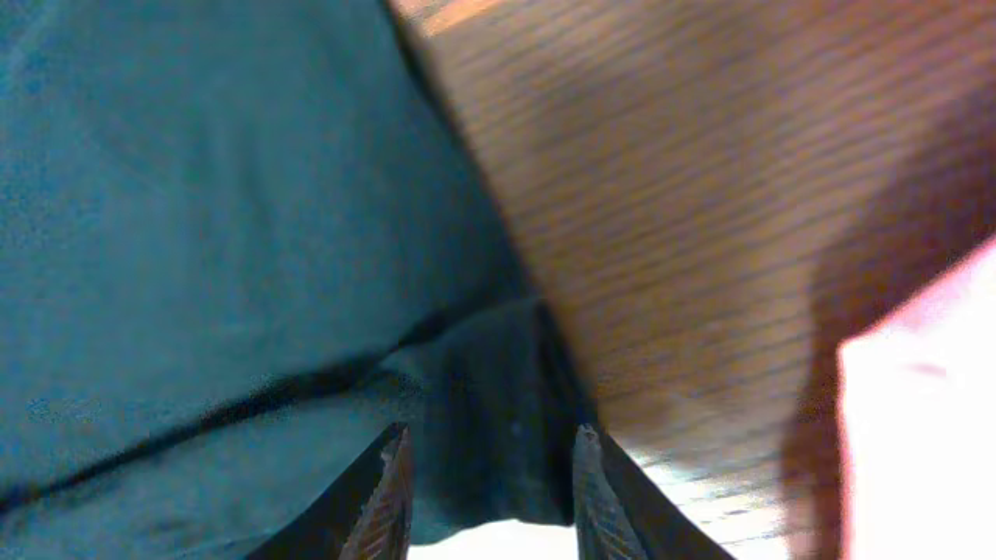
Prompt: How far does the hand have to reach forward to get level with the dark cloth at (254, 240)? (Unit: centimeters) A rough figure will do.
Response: Approx. 6 centimeters.

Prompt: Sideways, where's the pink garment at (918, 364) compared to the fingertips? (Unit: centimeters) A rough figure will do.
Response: Best guess: 7 centimeters to the right.

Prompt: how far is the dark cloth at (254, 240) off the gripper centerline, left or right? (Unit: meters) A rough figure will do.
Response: Around 0.07 meters to the left.

